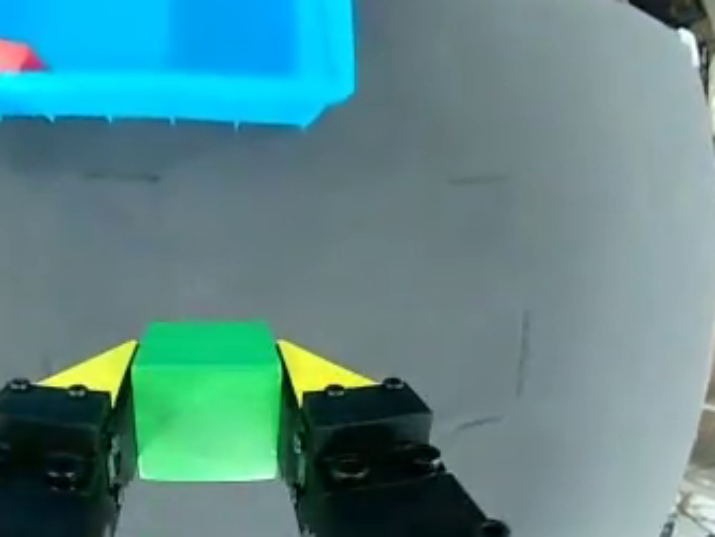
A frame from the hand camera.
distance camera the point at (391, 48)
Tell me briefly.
From the lens, the point at (391, 48) is about 25.5 cm away.
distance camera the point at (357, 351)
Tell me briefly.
From the lens, the point at (357, 351) is about 25.4 cm away.
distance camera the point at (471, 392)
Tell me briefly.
From the lens, the point at (471, 392) is about 28.3 cm away.
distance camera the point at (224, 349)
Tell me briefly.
From the lens, the point at (224, 349) is about 10.3 cm away.
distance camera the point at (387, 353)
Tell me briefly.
From the lens, the point at (387, 353) is about 26.1 cm away.
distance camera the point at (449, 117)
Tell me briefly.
From the lens, the point at (449, 117) is about 26.9 cm away.
